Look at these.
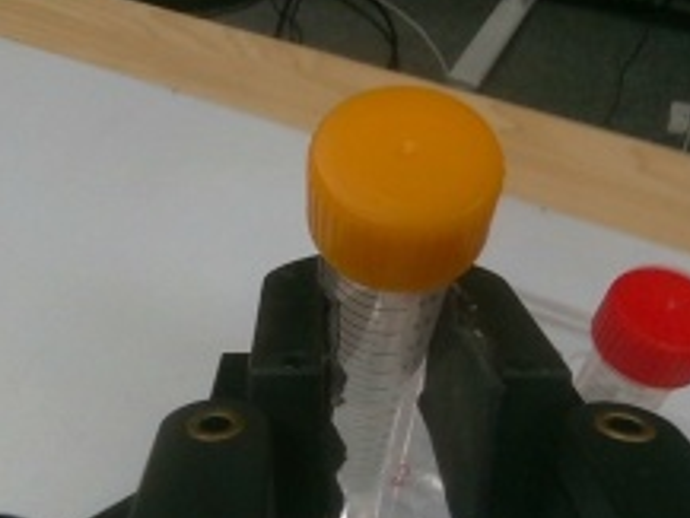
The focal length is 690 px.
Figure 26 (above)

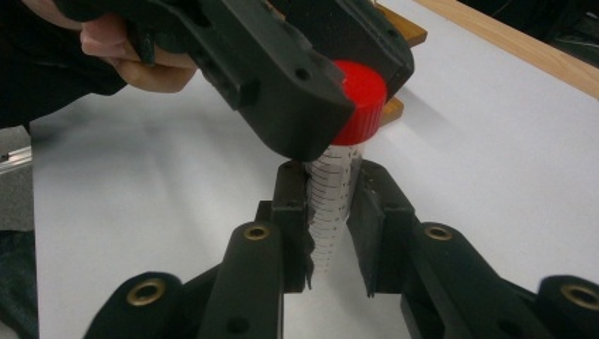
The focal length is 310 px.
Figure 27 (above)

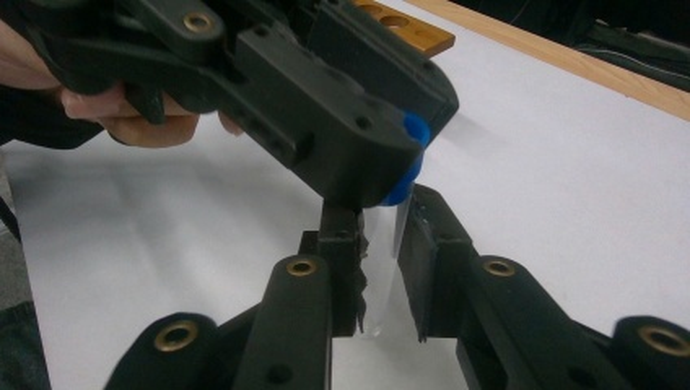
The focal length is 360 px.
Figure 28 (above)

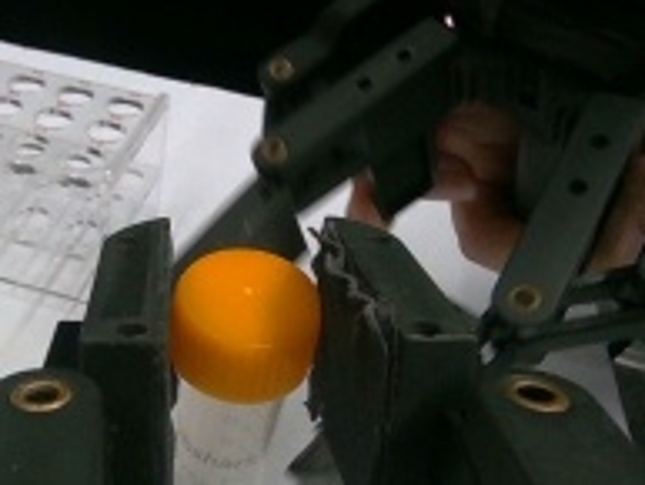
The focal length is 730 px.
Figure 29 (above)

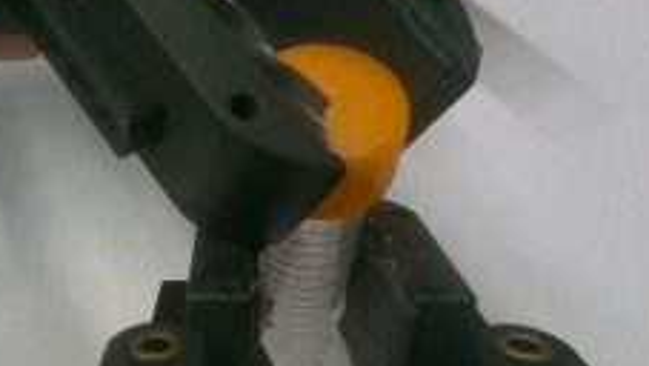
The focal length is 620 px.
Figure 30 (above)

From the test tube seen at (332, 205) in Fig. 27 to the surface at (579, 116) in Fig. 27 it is 33.6 cm.
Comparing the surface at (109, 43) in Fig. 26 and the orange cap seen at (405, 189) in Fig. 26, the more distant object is the surface at (109, 43) in Fig. 26.
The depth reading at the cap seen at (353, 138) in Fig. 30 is 9.0 cm.
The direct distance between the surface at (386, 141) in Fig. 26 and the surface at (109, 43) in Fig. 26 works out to 42.8 cm.
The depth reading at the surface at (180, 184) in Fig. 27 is 24.9 cm.
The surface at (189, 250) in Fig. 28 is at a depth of 23.6 cm.
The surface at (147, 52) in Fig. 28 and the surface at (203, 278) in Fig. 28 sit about 15.7 cm from each other.
